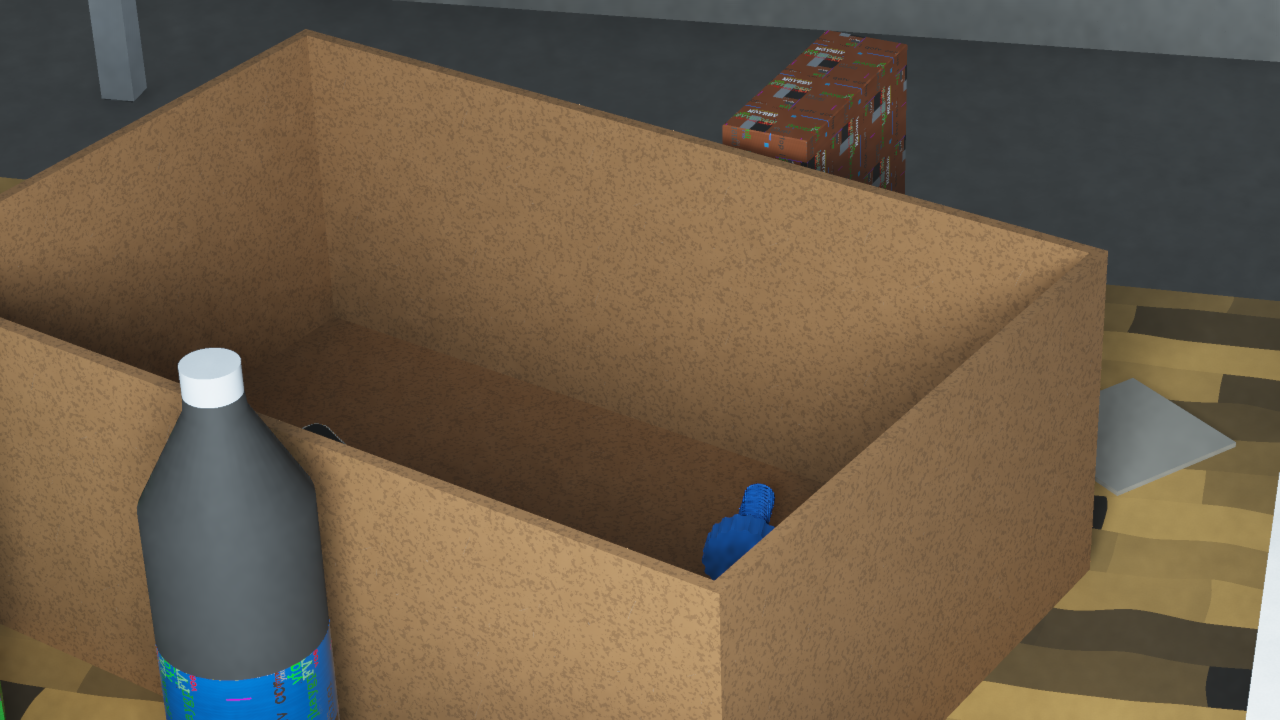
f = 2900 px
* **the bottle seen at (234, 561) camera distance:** 5 ft.
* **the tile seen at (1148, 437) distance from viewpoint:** 6 ft.
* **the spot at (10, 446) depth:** 5 ft.
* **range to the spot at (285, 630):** 5 ft.
